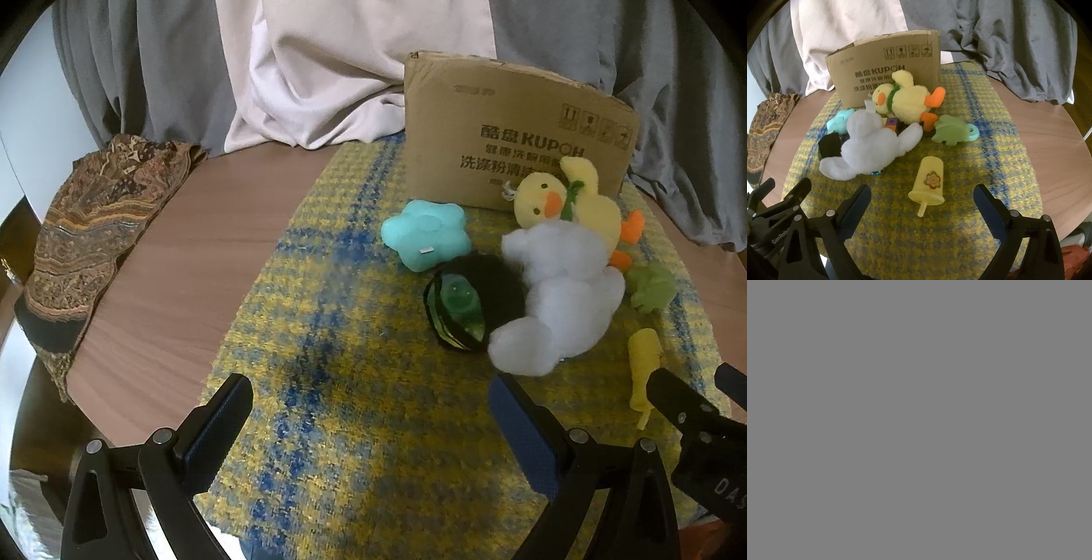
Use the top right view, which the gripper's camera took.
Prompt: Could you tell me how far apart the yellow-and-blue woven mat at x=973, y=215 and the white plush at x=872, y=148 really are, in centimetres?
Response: Estimated: 15.6 cm.

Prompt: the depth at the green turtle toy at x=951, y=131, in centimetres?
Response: It's 18.6 cm away.

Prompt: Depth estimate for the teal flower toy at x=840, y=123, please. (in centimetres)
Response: The camera is 23.1 cm from the teal flower toy at x=840, y=123.

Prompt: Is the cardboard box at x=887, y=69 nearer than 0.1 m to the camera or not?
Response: no

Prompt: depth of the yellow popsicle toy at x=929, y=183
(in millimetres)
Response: Around 148 mm.

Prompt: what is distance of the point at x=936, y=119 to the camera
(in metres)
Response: Somewhere near 0.213 m.

